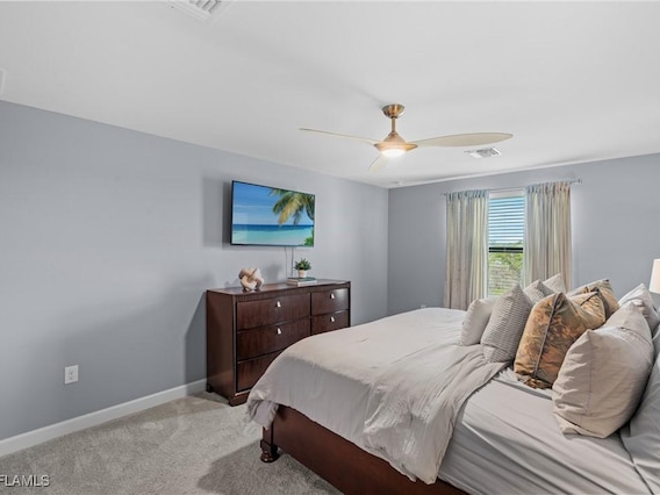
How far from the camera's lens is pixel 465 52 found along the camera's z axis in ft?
5.71

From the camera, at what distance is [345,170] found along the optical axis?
4.40 meters

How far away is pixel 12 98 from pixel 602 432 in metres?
3.64

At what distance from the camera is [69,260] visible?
105 inches

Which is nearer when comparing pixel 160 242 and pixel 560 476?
pixel 560 476

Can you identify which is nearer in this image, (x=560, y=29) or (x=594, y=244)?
(x=560, y=29)

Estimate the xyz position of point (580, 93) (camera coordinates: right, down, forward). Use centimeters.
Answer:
(157, -96, 215)

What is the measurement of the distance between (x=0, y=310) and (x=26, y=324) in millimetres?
170

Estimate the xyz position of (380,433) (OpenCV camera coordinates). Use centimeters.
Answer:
(23, 84, 158)

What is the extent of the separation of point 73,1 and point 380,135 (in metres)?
2.12

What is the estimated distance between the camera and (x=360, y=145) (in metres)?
3.33

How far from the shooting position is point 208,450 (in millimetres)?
2395

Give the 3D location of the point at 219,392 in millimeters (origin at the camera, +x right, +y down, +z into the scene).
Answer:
(-1015, 1329, 3273)

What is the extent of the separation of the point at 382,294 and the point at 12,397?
4361 millimetres

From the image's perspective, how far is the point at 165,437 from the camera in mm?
2565

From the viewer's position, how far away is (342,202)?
4895 mm

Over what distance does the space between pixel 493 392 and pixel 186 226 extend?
2848 millimetres

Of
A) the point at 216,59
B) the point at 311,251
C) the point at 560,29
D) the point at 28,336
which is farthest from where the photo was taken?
the point at 311,251

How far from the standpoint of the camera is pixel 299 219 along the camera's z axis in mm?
4187

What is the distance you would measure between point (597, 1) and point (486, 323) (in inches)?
63.9

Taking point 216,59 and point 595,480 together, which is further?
point 216,59

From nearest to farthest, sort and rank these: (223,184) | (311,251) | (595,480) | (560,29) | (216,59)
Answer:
(595,480), (560,29), (216,59), (223,184), (311,251)

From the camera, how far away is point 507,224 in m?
4.43
